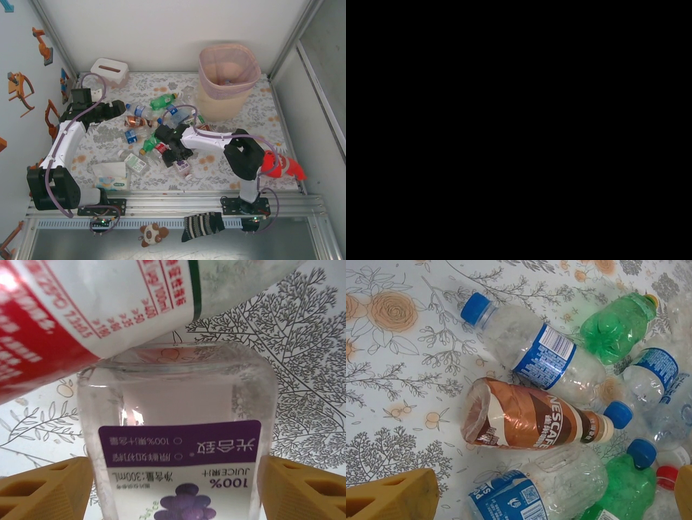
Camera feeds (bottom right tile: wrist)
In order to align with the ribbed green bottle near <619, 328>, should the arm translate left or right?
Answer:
right
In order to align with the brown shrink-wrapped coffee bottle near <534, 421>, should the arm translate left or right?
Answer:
left
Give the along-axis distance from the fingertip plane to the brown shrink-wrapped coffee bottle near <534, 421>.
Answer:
about 123 millimetres
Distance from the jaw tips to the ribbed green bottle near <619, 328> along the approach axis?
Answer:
about 223 millimetres
